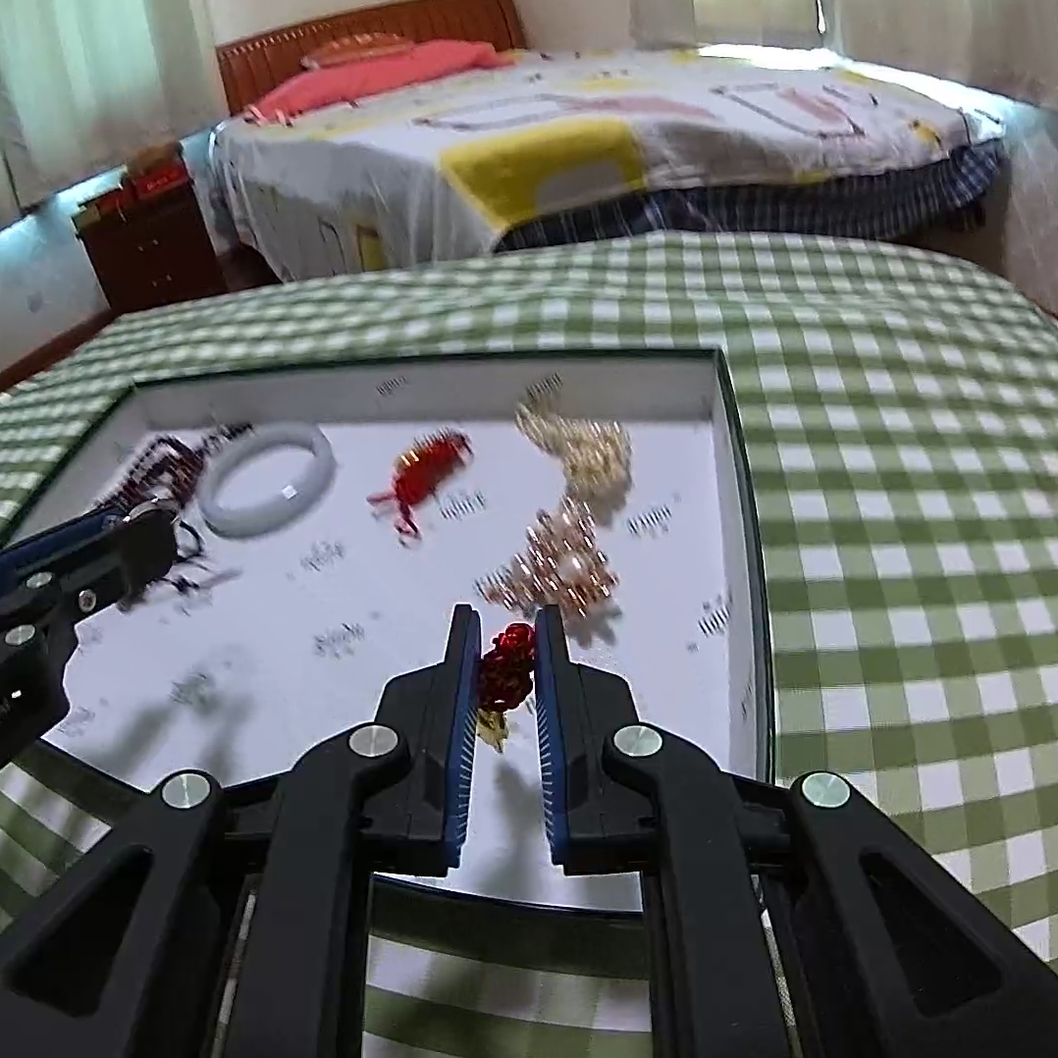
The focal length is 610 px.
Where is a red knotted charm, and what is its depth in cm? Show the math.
Location: (439, 455)
Endpoints: (398, 511), (455, 431)
Apparent size = sqrt((455 - 398)^2 + (511 - 431)^2) = 98 px
Physical size ≈ 4.2 cm
Depth = focal length * physical size / apparent size = 610 * 4.2 / 98 = 26.1 cm
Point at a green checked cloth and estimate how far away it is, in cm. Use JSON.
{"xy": [962, 584], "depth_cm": 17.1}
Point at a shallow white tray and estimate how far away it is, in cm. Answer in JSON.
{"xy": [238, 676], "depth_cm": 19.1}
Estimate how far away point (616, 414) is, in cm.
26.5
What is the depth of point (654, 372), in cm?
25.0
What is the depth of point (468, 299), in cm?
38.1
